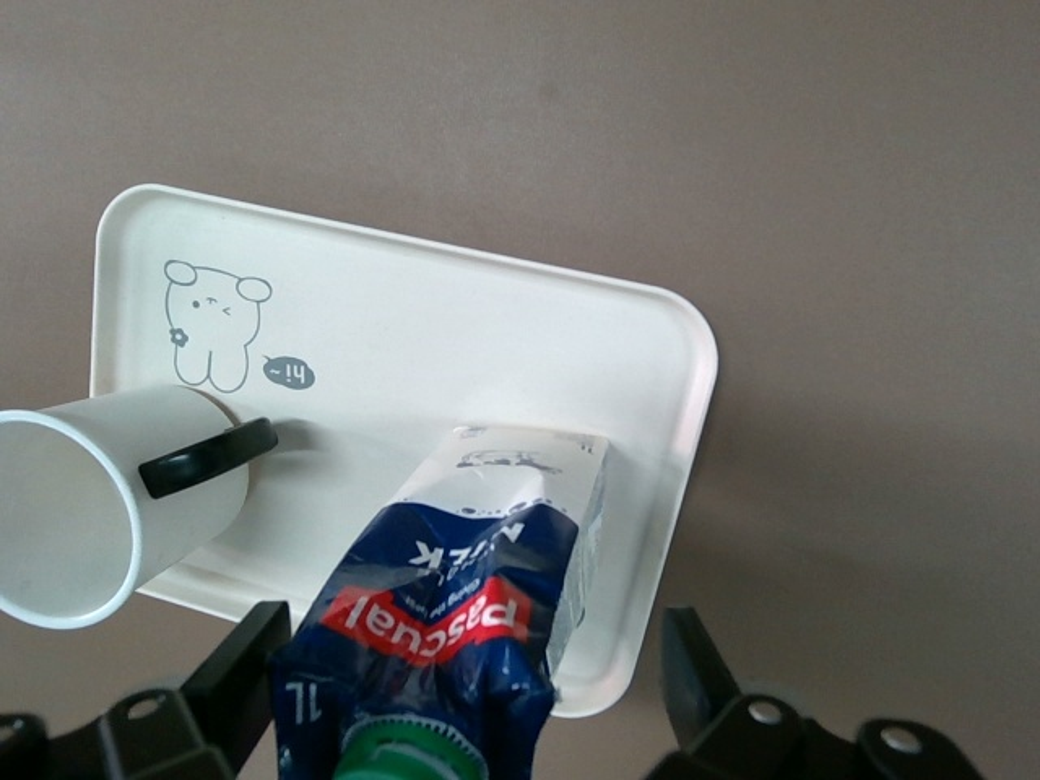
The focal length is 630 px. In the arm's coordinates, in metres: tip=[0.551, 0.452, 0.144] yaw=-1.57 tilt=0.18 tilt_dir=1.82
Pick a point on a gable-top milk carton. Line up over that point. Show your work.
Gable-top milk carton: at (470, 608)
Where the gripper would land: (482, 621)
Gap right in the image ≈ 0.002 m
Gap up in the image ≈ 0.013 m
Image right, in the arm's axes = (cos(yaw), sin(yaw)) = (cos(-1.57), sin(-1.57)) = (0.001, -1.000)
Image up, in the arm's axes = (-sin(yaw), cos(yaw)) = (1.000, 0.001)
Move = gap right × image right + gap up × image up = 0.002 × (0.001, -1.000) + 0.013 × (1.000, 0.001) = (0.013, -0.002) m
Target = tip + move = (0.551, 0.452) + (0.013, -0.002) = (0.564, 0.450) m
Length of the move = √(0.013² + (-0.002)²) = 0.013 m
Lined up before moving (within 0.02 m)? 0.013 < 0.02, so yes
